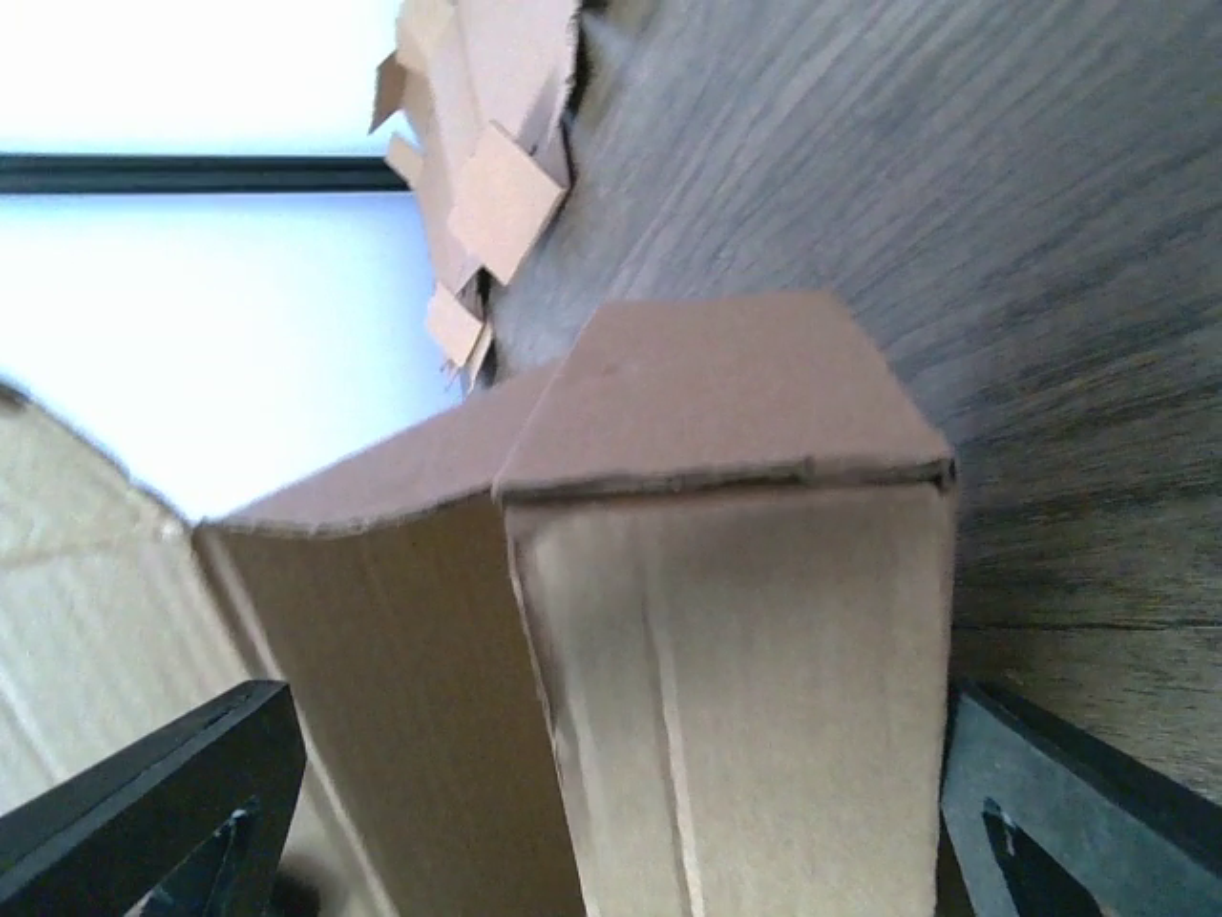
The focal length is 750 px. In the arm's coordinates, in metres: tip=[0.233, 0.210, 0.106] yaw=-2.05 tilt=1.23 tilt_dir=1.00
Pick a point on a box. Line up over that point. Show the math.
Box: pixel (608, 629)
Where the gripper would land: (1157, 596)
Gap right in the image ≈ 0.006 m (as if seen from straight overhead; perspective puts the point's pixel left of the landing spot)
Gap up in the image ≈ 0.020 m (as if seen from straight overhead; perspective puts the point's pixel below the landing spot)
Image right, in the arm's axes = (cos(yaw), sin(yaw)) = (cos(-2.05), sin(-2.05)) = (-0.461, -0.887)
Image up, in the arm's axes = (-sin(yaw), cos(yaw)) = (0.887, -0.461)
Move = gap right × image right + gap up × image up = 0.006 × (-0.461, -0.887) + 0.020 × (0.887, -0.461) = (0.015, -0.015) m
New position = tip + move = (0.233, 0.210) + (0.015, -0.015) = (0.248, 0.195) m
Distance to move = √(0.015² + (-0.015)²) = 0.021 m
Lined up to begin with (within 0.02 m)? 0.021 ≥ 0.02, so no
